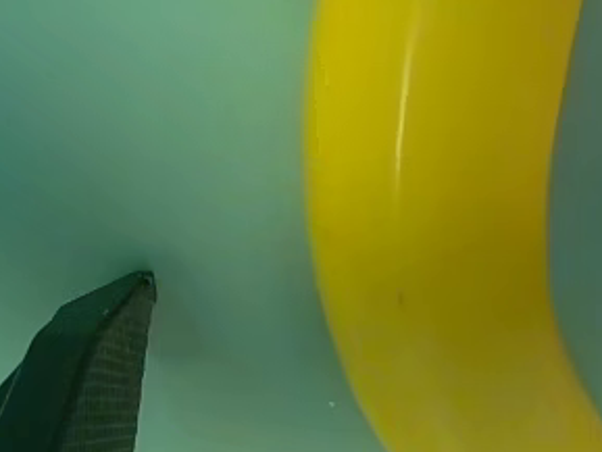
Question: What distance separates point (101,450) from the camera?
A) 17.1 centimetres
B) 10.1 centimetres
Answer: B)

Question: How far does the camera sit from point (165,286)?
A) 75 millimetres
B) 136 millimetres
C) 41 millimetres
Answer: B)

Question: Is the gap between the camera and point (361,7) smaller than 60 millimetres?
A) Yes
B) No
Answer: B)

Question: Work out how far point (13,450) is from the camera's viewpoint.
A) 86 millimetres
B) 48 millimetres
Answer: A)

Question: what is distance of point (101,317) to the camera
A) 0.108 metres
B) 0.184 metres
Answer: A)

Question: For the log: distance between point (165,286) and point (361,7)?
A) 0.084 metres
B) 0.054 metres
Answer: B)

